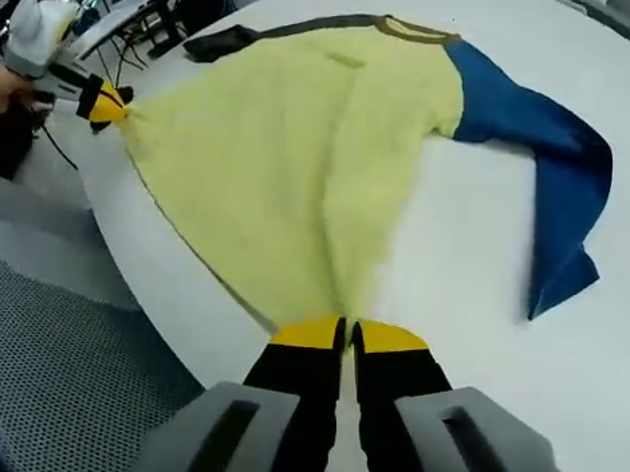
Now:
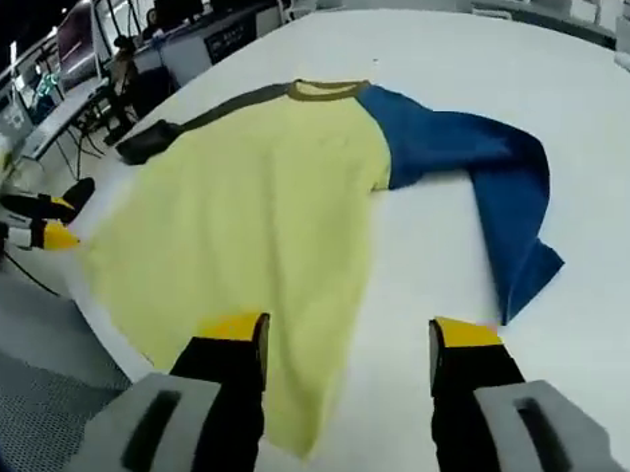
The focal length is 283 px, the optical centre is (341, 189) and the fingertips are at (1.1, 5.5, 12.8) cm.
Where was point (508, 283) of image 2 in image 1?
[544, 278]
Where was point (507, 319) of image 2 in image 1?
[534, 314]
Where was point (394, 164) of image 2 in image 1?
[465, 118]
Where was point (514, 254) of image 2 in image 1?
[557, 250]
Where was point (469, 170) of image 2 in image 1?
[535, 152]
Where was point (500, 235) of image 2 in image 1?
[549, 226]
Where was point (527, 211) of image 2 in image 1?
[580, 212]
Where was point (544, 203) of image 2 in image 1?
[599, 210]
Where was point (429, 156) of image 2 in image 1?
[502, 123]
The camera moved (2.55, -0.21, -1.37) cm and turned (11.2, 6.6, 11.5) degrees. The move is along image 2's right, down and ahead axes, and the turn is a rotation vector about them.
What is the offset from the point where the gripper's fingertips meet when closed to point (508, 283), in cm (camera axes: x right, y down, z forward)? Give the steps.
In image 1: (544, 278)
Lens distortion: too large to triangulate
Depth by eye ≈ 16.0 cm
Right of the camera ≈ 11.3 cm
Down from the camera ≈ 6.4 cm
From the fingertips = (right, down, depth) − fingertips = (11.3, 6.4, 16.0) − (1.1, 5.5, 12.8) = (10.2, 0.9, 3.2) cm
Between the fingers? no
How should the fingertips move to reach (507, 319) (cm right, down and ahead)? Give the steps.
In image 1: (534, 314)
Lens distortion: too large to triangulate
Depth by eye ≈ 15.0 cm
Right of the camera ≈ 11.0 cm
Down from the camera ≈ 8.6 cm
From the fingertips = (right, down, depth) − fingertips = (11.0, 8.6, 15.0) − (1.1, 5.5, 12.8) = (9.9, 3.1, 2.2) cm
Between the fingers? no
